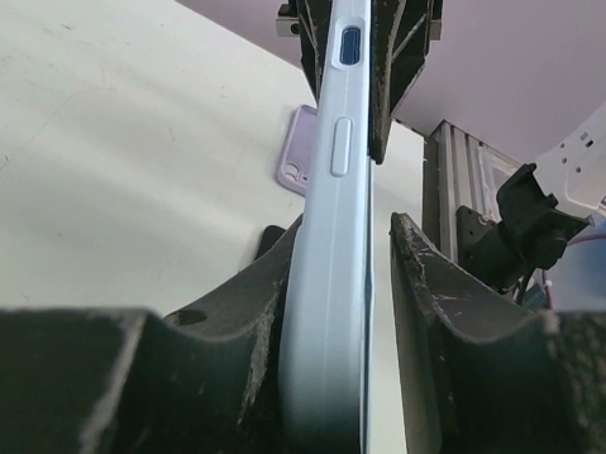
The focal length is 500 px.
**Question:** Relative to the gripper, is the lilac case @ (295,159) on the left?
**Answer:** Yes

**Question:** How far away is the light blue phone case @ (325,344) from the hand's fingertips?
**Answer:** 2.8 inches

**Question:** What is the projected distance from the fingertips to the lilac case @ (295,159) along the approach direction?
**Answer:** 10.9 inches

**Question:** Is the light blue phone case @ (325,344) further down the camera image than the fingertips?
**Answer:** Yes

